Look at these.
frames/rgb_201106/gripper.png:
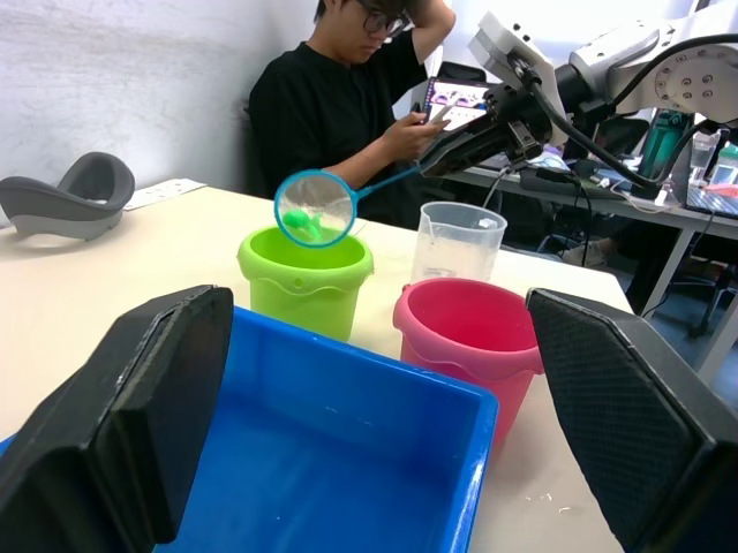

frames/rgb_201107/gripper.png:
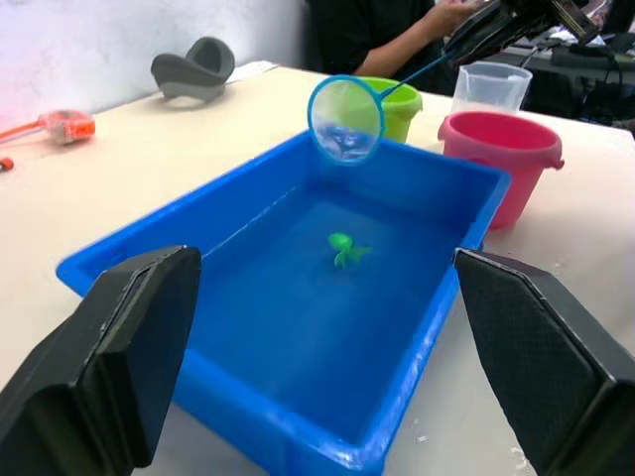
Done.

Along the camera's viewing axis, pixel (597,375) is 5.7 cm out.
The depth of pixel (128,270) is 7.5 cm.
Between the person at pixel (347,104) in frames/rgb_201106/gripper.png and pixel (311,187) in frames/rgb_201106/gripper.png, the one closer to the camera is pixel (311,187) in frames/rgb_201106/gripper.png.
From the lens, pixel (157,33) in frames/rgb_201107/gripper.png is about 74.0 cm away.
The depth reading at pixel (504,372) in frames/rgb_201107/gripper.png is 7.8 cm.
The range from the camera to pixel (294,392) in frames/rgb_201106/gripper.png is 30.8 cm.
